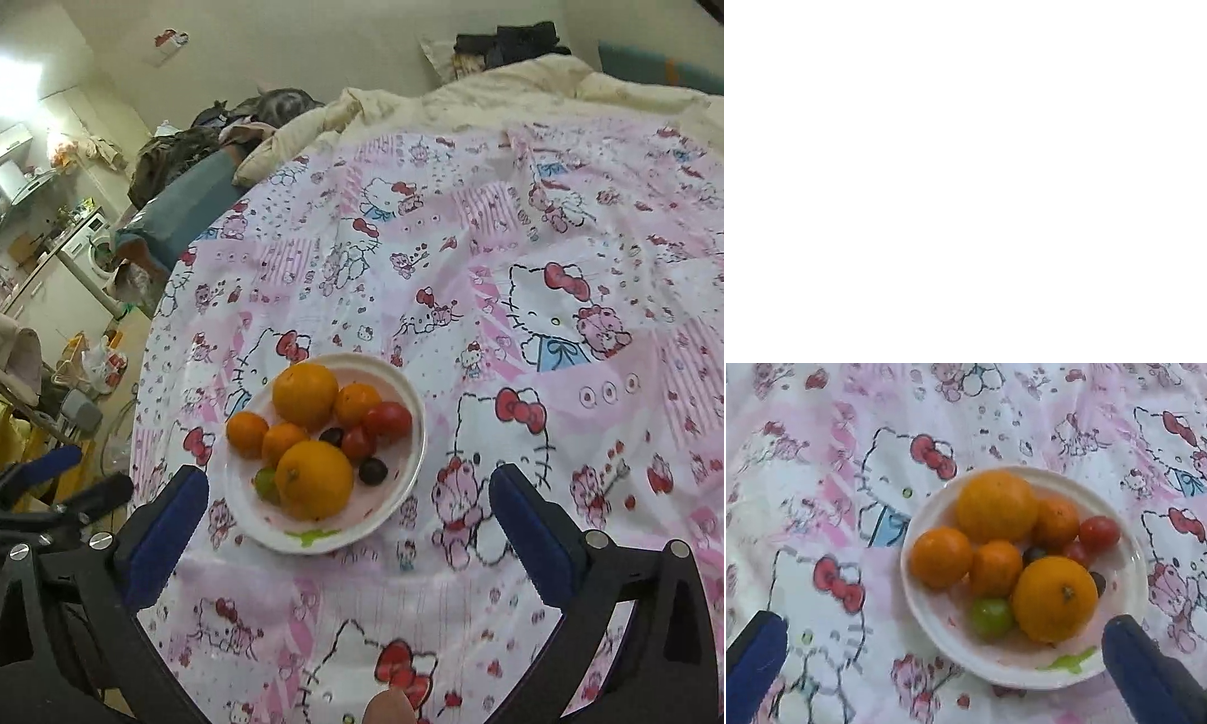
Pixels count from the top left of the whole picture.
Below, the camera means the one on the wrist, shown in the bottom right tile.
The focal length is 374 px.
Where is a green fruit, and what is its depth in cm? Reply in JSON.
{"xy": [991, 616], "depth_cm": 25.0}
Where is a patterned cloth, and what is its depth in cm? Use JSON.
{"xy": [1002, 364], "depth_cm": 43.2}
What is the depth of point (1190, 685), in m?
0.06
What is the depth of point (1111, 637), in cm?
9.9
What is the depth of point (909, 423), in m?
0.38
